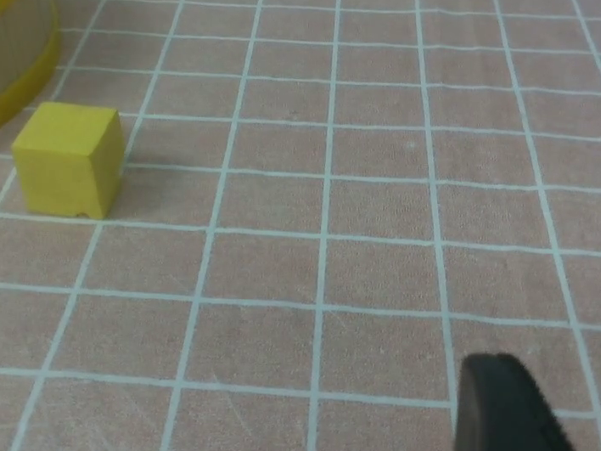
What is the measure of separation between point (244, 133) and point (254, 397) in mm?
153

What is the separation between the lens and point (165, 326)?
0.289m

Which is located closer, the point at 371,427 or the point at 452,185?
the point at 371,427

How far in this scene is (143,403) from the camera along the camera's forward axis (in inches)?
10.41

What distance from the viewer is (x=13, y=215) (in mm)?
334

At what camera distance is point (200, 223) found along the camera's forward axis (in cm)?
33.1

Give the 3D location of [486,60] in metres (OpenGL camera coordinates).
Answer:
(0.102, 0.090, -0.426)

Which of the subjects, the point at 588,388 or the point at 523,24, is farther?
the point at 523,24

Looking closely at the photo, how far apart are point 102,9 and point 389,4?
175mm

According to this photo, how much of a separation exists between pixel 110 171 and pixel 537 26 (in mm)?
265

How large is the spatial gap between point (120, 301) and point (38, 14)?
7.10 inches

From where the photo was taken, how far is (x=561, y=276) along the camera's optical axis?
0.310 meters

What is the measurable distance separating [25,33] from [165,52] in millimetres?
80

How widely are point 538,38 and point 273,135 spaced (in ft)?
0.566

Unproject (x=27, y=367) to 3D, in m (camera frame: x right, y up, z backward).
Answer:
(-0.099, -0.051, -0.275)

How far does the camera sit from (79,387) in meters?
0.269

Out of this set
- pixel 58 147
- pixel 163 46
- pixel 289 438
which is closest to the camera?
pixel 289 438

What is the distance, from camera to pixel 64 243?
322mm

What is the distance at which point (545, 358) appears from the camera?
27.9cm

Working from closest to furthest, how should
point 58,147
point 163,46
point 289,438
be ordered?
point 289,438 → point 58,147 → point 163,46

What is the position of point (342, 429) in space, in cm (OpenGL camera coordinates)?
(1.4, -6.8, -25.7)

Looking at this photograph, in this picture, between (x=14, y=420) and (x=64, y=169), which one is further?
(x=64, y=169)

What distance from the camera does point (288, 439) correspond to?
25.4cm
